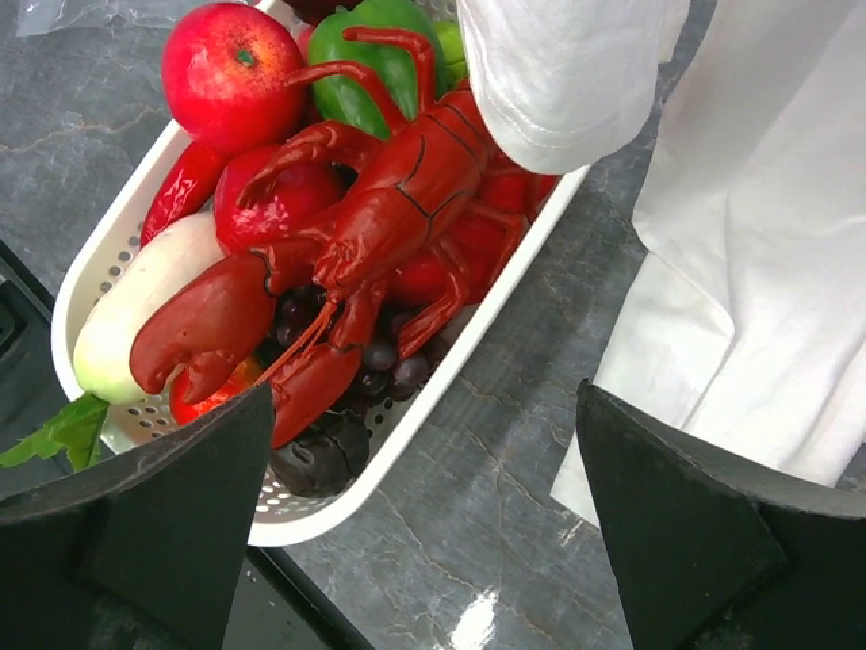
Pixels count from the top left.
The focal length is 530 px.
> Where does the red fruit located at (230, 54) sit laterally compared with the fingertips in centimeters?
9.7 left
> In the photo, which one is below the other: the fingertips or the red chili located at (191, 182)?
the fingertips
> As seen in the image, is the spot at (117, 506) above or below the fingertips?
below
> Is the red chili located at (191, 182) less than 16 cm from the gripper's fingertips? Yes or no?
no
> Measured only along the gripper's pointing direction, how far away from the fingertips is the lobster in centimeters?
12.9
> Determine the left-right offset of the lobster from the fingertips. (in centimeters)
0.2 left
